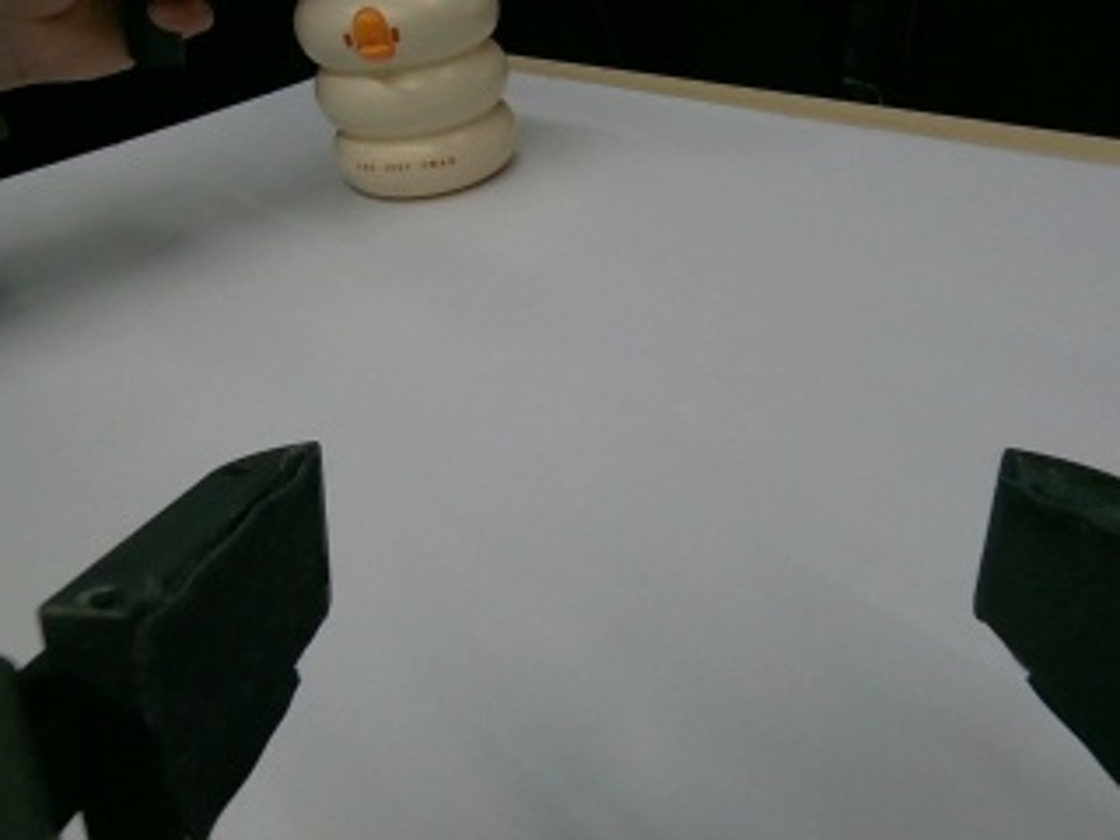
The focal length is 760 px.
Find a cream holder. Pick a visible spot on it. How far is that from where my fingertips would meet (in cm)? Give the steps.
Where the fingertips would meet: pixel (636, 464), depth ≈ 11.2 cm
Cream holder: pixel (411, 82), depth ≈ 37.0 cm
Forward = object depth - fingertip depth = 37.0 - 11.2 = 25.8 cm
Right of the fingertips ≈ -8.9 cm
Down from the fingertips ≈ -17.1 cm
Straight-line distance = √(forward² + right² + down²) = √(25.8² + (-8.9)² + (-17.1)²) = 32.2 cm
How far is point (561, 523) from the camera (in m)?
0.216
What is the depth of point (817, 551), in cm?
19.7
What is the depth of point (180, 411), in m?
0.284
